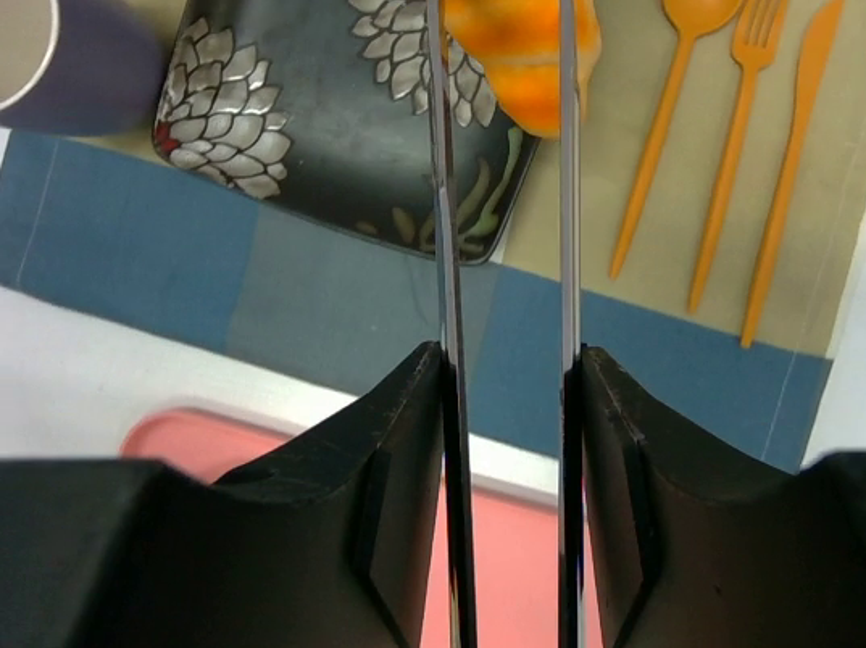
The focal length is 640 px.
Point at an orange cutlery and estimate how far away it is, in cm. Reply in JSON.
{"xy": [823, 29], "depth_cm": 32.5}
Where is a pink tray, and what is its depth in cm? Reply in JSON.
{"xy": [202, 444], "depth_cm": 35.9}
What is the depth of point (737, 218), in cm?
33.4
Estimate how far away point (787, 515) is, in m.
0.04
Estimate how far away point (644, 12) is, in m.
0.33
